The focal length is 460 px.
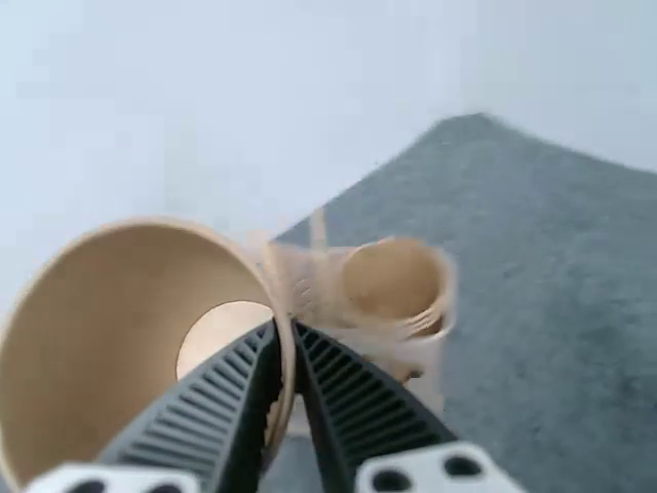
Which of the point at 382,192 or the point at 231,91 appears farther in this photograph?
the point at 382,192

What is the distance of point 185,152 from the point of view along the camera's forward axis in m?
0.464

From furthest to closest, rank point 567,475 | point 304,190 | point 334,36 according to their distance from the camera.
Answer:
point 304,190
point 334,36
point 567,475

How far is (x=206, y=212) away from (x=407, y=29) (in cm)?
34.3

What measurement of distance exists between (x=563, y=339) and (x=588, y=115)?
0.350 meters

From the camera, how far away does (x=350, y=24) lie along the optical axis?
53.0cm

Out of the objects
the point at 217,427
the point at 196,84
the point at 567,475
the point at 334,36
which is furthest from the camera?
the point at 334,36

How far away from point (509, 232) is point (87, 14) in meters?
0.474

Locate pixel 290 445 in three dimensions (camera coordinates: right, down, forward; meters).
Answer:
(-0.032, 0.173, 0.408)

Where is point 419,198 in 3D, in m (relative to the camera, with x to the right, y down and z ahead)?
(0.125, -0.066, 0.624)

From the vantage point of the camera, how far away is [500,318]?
1.535ft

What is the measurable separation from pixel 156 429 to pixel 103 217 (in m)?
0.407

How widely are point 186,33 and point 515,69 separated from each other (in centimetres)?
47.7

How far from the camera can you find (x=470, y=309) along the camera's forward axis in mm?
481

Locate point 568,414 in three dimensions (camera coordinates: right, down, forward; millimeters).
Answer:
(203, 140, 390)

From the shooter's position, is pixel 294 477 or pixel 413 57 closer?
pixel 294 477

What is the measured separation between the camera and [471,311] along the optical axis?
1.573ft

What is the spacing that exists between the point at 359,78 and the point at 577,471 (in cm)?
46.4

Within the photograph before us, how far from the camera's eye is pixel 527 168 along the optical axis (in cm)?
63.2

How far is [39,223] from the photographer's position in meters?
0.405

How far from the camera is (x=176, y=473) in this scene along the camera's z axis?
72mm

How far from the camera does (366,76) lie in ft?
1.901

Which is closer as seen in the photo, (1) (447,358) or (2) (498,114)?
(1) (447,358)
